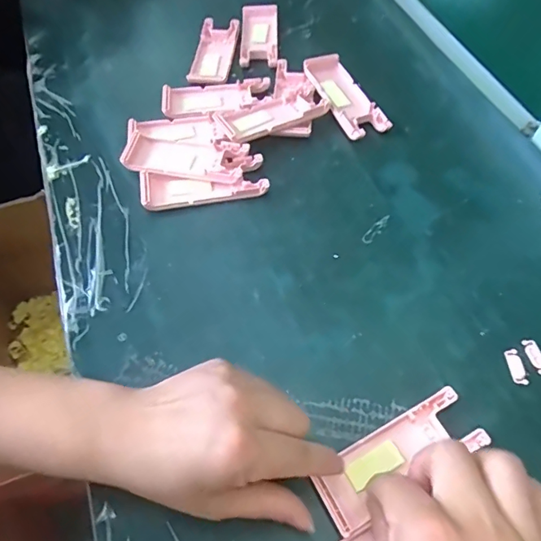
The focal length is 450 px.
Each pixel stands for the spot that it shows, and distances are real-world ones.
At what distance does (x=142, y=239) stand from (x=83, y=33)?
29.6 centimetres

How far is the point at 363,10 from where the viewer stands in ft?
1.670

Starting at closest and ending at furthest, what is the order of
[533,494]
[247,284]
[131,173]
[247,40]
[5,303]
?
[533,494]
[247,284]
[131,173]
[247,40]
[5,303]

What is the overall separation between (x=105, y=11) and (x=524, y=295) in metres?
0.544

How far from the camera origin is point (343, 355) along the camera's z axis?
311 mm

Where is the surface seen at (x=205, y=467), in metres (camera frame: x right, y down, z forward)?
(-0.030, 0.091, 0.209)

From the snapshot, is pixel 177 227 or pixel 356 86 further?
pixel 356 86

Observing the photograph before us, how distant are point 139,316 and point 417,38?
1.313 feet

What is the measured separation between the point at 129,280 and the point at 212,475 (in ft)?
0.581

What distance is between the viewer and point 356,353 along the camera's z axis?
0.312 metres

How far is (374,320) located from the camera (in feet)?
1.066

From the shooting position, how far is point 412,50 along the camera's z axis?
0.464 metres

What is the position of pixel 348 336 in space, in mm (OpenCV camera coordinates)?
(55, 47, 319)

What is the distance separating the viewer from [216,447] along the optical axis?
208mm

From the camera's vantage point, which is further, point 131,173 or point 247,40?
point 247,40

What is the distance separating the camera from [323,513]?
25.7cm

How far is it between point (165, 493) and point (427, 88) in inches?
16.15

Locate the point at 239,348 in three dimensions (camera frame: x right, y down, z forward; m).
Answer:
(-0.022, 0.055, 0.318)

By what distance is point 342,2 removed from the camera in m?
0.525

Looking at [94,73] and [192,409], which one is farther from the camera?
[94,73]

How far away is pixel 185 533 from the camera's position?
0.840 feet

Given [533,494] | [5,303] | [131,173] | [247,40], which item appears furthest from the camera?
[5,303]

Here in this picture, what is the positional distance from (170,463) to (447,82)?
412 millimetres
